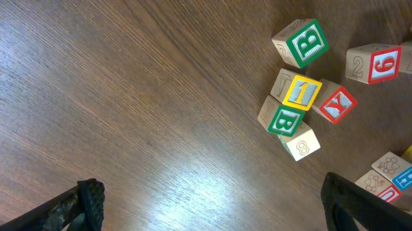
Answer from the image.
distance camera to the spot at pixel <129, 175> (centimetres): 25
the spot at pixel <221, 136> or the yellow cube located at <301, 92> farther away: spot at pixel <221, 136>
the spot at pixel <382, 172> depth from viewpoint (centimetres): 27
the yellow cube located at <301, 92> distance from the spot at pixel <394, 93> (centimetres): 14
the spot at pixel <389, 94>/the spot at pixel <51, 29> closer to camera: spot at pixel <51, 29>
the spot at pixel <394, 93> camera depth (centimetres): 24
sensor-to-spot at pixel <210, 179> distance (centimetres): 26
